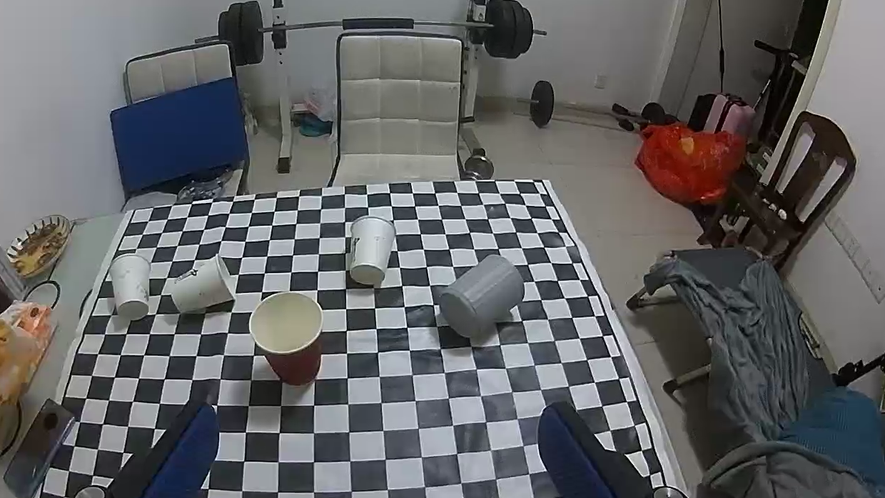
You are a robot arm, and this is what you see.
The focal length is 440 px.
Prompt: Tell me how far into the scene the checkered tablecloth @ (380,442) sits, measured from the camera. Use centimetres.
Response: 53.8 cm

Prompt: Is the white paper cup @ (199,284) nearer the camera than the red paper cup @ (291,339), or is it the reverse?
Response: the red paper cup

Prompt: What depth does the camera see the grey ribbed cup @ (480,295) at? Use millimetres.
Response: 599 mm

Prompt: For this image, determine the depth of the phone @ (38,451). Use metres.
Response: 0.478 m

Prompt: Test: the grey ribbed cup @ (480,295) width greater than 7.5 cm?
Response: yes

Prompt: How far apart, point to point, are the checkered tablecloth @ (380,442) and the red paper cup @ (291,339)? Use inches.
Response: 6.8 in

